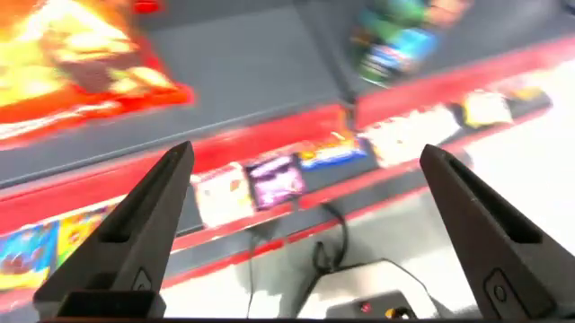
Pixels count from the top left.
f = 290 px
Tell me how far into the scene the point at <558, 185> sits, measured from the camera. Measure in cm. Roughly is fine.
about 134 cm
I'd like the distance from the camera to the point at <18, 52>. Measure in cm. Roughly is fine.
about 24 cm
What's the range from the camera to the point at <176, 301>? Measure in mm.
about 1004 mm
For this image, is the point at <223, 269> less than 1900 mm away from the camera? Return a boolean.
true
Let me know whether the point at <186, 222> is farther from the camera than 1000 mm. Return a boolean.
false
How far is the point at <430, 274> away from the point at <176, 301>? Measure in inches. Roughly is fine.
about 39 in
